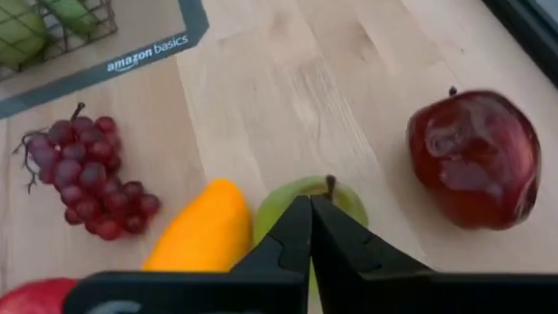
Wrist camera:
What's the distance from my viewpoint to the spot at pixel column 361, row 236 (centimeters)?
Looks like 7.2 centimetres.
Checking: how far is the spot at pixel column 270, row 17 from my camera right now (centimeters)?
Approximately 32.2 centimetres.
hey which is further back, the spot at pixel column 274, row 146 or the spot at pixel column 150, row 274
The spot at pixel column 274, row 146 is the more distant one.
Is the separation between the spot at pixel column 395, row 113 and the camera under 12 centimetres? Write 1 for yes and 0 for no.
0
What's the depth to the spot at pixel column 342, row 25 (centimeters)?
It's about 30.5 centimetres away.
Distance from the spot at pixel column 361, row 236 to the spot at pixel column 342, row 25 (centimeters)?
Just about 27.9 centimetres.
